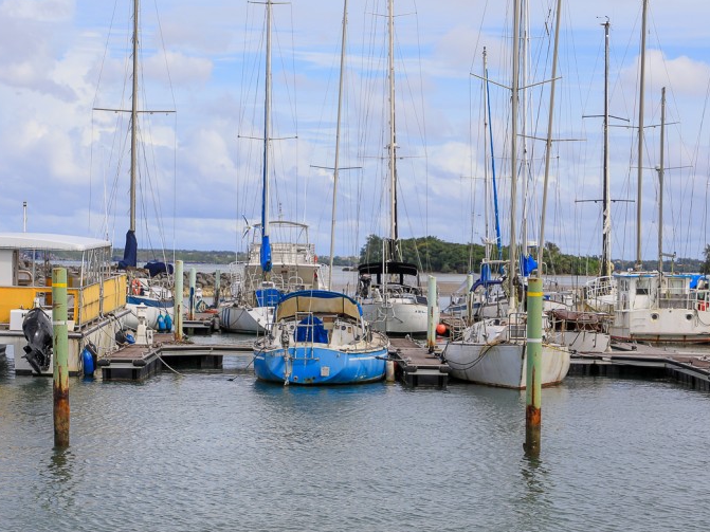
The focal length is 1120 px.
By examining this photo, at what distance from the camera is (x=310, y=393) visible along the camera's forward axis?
31.9 metres

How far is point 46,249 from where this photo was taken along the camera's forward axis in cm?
3265

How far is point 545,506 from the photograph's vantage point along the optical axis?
2011cm

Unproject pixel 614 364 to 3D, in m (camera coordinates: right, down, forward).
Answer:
(8.77, 3.33, 38.18)

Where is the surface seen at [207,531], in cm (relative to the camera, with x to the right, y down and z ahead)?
(-238, 429, 1811)

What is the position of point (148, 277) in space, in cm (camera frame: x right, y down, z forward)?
(-1121, 63, 6051)

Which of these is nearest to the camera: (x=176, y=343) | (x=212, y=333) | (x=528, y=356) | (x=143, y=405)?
(x=528, y=356)

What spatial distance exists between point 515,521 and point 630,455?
20.8 ft

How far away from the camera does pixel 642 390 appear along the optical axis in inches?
1374

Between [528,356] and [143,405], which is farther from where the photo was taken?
[143,405]

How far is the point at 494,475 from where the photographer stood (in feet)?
73.1

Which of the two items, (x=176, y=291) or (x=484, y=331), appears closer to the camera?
(x=484, y=331)

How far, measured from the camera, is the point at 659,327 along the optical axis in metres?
46.8

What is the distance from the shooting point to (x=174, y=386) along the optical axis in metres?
33.9

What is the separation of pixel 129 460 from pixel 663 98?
46.0 metres

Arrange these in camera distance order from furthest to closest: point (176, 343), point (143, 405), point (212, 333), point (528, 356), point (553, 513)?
1. point (212, 333)
2. point (176, 343)
3. point (143, 405)
4. point (528, 356)
5. point (553, 513)

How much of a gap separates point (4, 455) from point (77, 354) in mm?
10272

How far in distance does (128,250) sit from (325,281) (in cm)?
1164

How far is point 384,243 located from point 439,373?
1933 centimetres

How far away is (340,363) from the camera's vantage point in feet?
107

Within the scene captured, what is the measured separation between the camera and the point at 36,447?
77.4 feet

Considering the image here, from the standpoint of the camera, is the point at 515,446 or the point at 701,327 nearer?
the point at 515,446

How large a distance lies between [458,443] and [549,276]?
149ft
